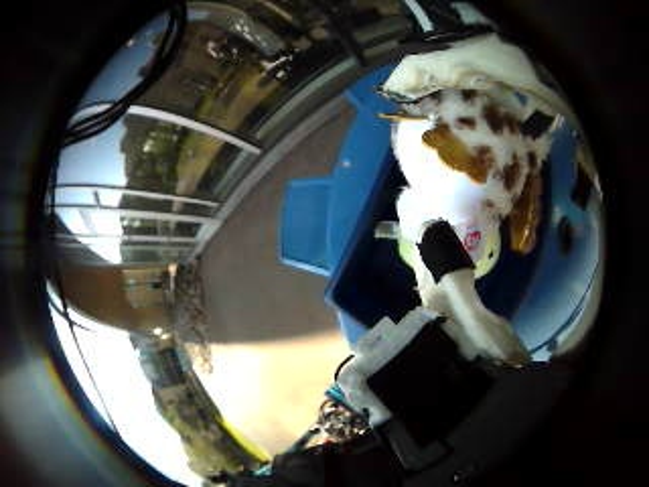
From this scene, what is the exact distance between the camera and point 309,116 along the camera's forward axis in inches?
42.61

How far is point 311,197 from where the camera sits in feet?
2.49

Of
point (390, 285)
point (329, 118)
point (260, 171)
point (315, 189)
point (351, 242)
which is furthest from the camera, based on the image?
point (260, 171)

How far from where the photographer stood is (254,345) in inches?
71.84

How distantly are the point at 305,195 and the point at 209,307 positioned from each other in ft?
12.15

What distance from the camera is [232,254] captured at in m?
2.07

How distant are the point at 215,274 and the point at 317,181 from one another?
2803 mm

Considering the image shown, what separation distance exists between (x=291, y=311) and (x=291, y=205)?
107.5cm

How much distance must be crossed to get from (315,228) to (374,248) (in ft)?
1.64

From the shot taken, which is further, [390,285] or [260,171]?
[260,171]

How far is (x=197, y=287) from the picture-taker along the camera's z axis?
3.23 m

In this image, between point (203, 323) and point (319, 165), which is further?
point (203, 323)

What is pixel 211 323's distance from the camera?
2872mm

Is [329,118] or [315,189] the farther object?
[329,118]

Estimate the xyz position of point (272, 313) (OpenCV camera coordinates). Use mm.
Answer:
(-568, 820, 1570)

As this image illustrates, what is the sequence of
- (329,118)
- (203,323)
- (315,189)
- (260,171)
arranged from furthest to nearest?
1. (203,323)
2. (260,171)
3. (329,118)
4. (315,189)

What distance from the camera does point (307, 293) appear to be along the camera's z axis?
1312 millimetres

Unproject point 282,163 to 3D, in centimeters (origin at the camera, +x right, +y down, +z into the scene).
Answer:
(-42.6, -79.2, 147.9)

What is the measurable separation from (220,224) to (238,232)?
2.062ft

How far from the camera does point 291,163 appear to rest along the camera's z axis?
141.0 centimetres

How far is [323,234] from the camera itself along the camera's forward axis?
2.355 ft

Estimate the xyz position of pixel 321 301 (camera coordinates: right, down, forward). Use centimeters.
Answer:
(-2.1, 51.4, 123.5)

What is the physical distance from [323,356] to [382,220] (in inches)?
58.30
